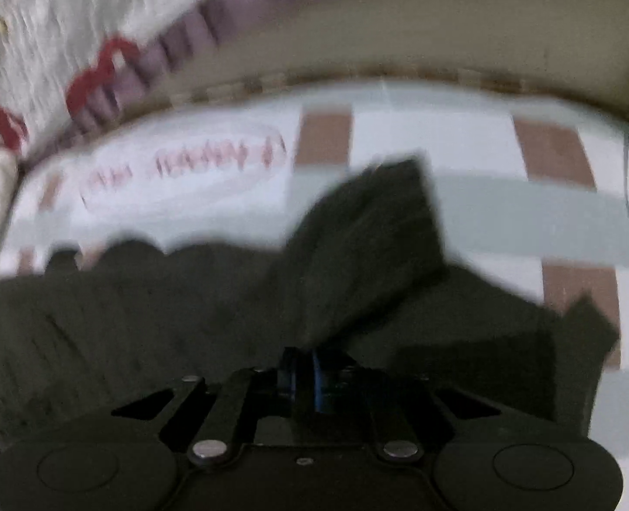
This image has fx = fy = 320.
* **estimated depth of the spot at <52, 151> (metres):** 0.42
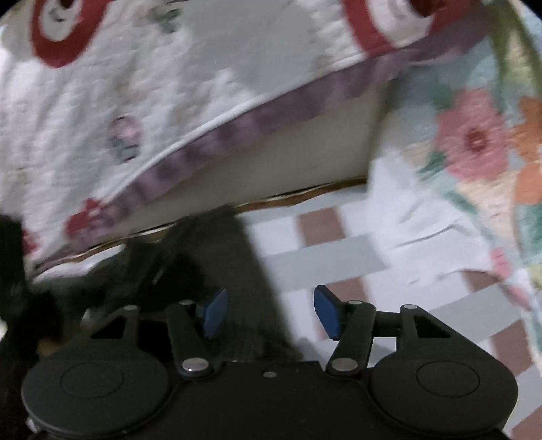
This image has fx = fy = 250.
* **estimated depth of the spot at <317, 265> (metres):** 0.31
